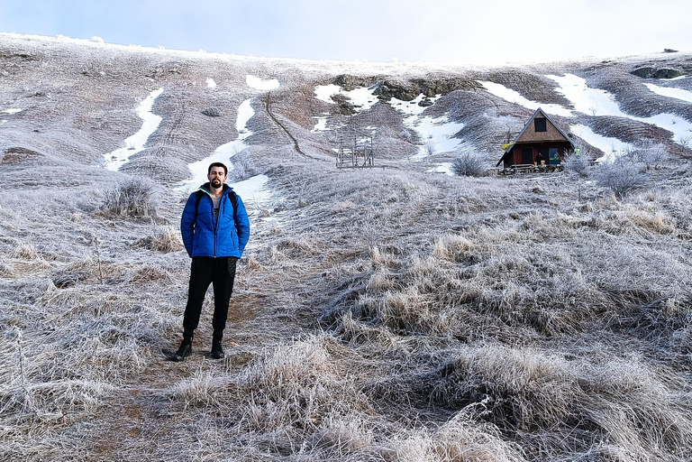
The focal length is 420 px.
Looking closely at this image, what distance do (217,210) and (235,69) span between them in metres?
62.1

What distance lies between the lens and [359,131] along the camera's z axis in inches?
1724

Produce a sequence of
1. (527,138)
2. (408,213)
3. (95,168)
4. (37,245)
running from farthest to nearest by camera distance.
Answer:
(527,138)
(95,168)
(408,213)
(37,245)

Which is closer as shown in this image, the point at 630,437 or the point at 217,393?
the point at 630,437

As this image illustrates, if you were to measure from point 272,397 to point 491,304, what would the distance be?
2560 millimetres

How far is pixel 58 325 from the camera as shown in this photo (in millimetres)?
4367

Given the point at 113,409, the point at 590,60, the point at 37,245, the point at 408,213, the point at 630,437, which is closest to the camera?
the point at 630,437

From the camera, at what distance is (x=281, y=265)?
722 cm

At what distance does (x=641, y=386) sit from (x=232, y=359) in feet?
10.5

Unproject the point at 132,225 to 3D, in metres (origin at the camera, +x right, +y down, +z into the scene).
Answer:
(-5.87, -0.16, 11.43)

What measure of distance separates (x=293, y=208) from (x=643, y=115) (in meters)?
41.9

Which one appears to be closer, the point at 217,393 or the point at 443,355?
the point at 217,393

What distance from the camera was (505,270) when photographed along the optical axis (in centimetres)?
515

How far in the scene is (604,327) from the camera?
4.05 metres

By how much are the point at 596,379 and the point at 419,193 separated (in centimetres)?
1009

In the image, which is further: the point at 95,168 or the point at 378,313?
the point at 95,168

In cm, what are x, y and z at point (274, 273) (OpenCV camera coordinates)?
(-117, 70, 680)

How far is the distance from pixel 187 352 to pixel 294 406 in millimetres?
1578

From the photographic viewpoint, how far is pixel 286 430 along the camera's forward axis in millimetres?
2641

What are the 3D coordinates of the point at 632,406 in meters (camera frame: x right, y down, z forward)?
(1.84, 1.13, 2.68)

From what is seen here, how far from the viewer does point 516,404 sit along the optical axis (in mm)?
2779

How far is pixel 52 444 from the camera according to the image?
2506mm

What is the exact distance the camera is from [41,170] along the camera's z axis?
18594 mm
